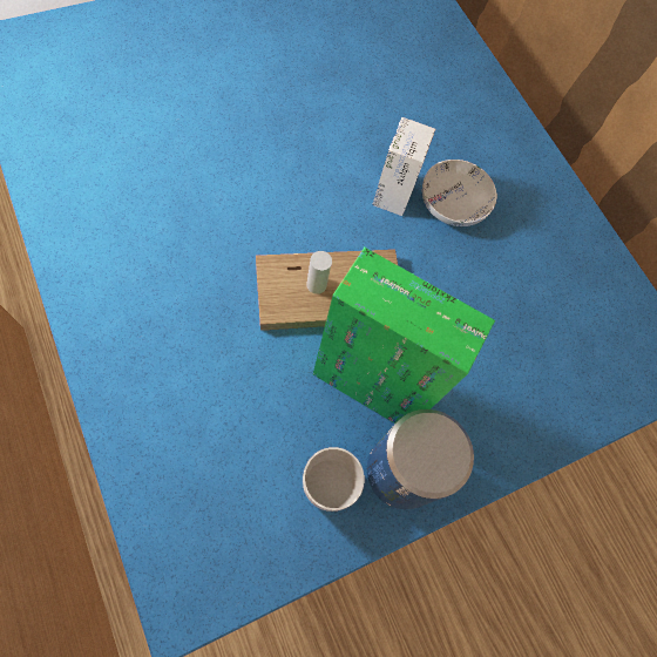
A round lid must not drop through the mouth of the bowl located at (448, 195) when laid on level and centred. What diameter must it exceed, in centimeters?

8.6

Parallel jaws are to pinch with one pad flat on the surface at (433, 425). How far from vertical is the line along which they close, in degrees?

0

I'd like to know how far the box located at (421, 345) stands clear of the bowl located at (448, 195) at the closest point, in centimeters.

18.5

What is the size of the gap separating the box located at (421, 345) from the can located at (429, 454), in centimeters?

0.4

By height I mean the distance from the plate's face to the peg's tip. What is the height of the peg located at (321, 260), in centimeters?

5.5

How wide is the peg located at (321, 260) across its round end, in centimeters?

2.2

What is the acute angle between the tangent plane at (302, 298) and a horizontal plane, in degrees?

0

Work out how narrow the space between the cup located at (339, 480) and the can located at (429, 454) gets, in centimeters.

1.1

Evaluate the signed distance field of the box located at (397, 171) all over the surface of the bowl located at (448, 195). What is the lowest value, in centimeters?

0.8

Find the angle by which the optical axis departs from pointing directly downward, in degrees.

23

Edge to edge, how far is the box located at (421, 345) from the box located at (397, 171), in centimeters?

17.7

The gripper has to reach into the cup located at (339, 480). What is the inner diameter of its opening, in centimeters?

5.3

